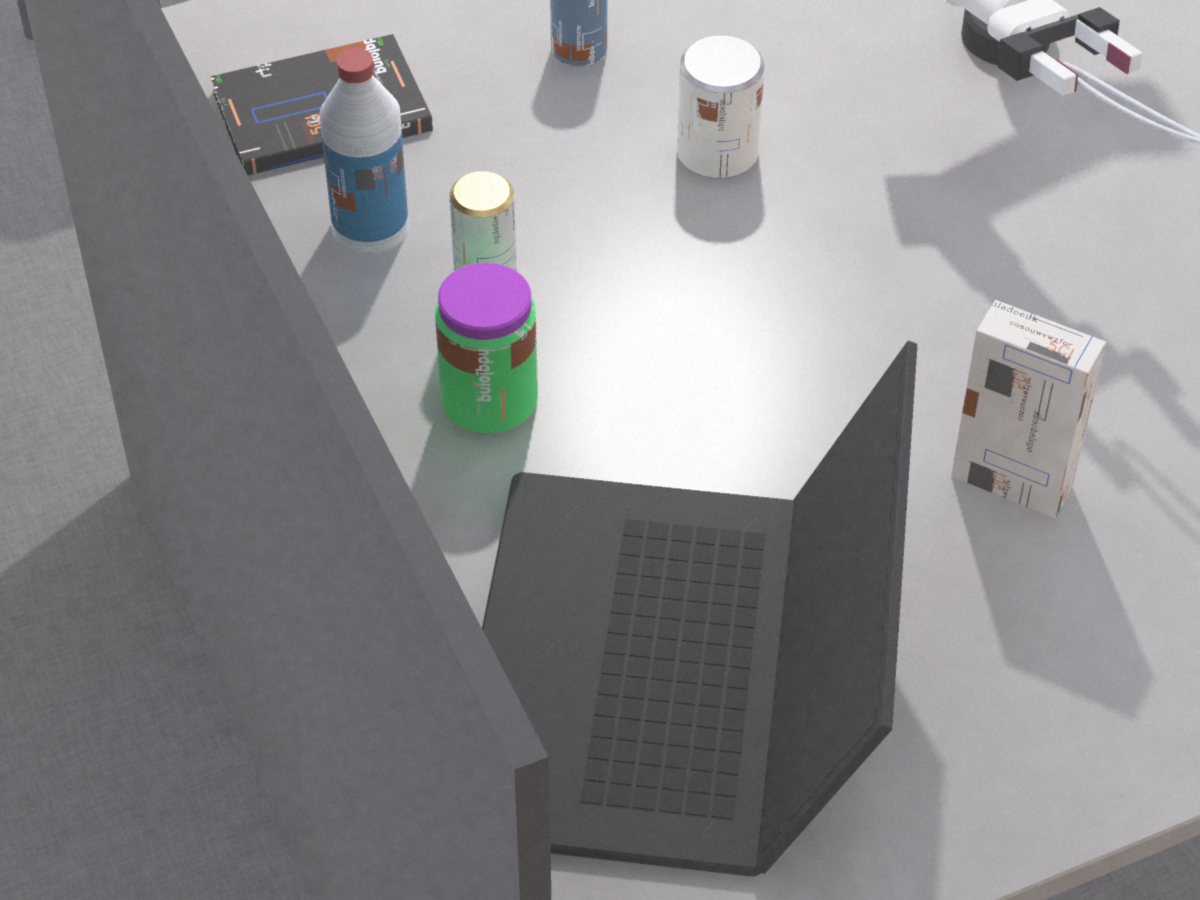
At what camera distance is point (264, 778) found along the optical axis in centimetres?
254.4

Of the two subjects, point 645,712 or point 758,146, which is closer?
point 645,712

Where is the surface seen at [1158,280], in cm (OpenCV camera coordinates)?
(48.3, -14.7, 215.4)

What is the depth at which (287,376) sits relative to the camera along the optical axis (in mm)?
1619

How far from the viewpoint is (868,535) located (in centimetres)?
176.1

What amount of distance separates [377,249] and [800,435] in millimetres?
414

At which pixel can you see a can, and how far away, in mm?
[720,106], 2163 mm

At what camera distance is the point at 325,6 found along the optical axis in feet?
7.828

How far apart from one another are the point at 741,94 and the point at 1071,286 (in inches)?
12.99

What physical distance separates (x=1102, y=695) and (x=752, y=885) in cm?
31.6

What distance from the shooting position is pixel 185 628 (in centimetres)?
271.9

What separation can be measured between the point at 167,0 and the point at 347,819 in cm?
168.6

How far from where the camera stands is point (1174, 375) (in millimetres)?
2082

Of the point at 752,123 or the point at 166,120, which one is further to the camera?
the point at 752,123

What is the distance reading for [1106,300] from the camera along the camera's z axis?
7.014 ft

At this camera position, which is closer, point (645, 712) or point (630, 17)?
point (645, 712)

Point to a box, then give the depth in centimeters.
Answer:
[1026, 407], 190.9 centimeters

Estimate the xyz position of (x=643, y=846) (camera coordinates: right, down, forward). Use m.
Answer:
(0.031, 0.283, 1.773)

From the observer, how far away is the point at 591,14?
7.482 feet
